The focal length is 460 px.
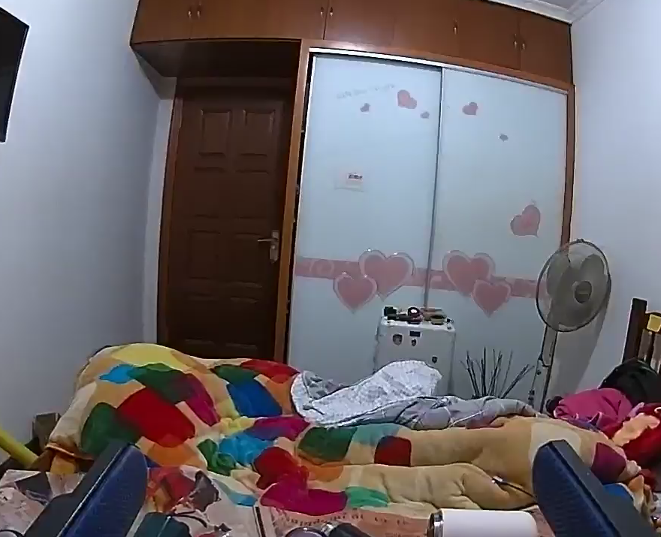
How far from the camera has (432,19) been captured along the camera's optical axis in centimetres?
227.9

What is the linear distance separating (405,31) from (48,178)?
6.332ft

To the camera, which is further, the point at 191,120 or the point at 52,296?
the point at 191,120

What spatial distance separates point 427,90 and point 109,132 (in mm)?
1736

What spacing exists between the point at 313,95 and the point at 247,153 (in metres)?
0.780

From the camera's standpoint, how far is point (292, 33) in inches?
90.01

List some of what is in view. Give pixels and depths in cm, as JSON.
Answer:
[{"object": "colourful patchwork quilt", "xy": [309, 431], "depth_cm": 106.2}, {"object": "fan", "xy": [572, 288], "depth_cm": 186.2}]

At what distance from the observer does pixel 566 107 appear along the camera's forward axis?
7.677 ft

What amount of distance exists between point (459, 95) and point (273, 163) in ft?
4.146

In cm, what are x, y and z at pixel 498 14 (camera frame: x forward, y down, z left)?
(227.8, -150.3, -95.5)

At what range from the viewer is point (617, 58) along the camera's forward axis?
5.997 ft

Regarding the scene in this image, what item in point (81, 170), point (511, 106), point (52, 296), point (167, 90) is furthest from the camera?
point (167, 90)

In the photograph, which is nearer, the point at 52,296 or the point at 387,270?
the point at 52,296

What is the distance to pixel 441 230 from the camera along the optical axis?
2394mm

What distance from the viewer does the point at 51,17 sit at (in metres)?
1.454

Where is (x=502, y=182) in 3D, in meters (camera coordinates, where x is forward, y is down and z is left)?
(2.373, -0.485, -0.932)

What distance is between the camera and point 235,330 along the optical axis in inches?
119.34

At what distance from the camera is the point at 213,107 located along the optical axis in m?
2.958
